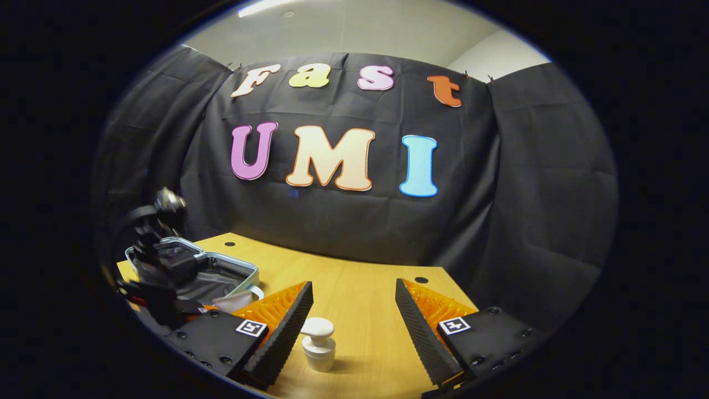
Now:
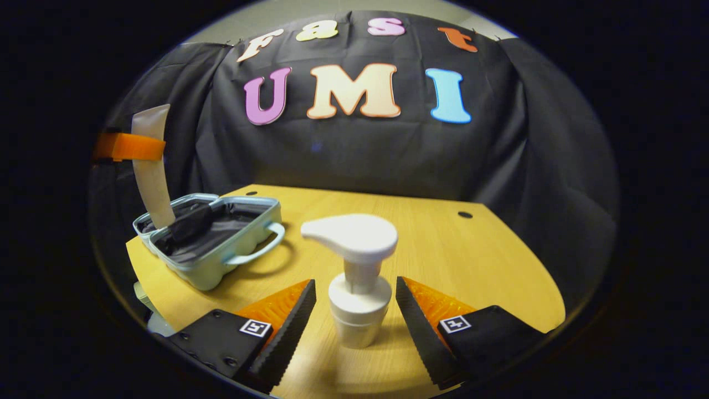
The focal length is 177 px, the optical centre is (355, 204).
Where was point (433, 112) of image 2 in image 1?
[402, 186]
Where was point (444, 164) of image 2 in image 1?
[407, 235]
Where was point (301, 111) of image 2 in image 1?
[281, 173]
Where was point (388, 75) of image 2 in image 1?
[366, 143]
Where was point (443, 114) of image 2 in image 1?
[411, 188]
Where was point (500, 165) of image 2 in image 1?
[463, 231]
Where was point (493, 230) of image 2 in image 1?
[446, 295]
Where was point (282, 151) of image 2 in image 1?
[261, 209]
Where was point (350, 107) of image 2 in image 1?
[326, 178]
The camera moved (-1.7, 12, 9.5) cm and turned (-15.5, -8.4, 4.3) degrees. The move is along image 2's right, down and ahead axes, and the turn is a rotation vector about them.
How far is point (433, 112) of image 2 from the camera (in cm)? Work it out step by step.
In image 1: (402, 186)
Lens distortion: too large to triangulate
Depth ≈ 59.4 cm
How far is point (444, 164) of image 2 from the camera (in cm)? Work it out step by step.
In image 1: (407, 235)
Lens distortion: too large to triangulate
Depth ≈ 66.9 cm
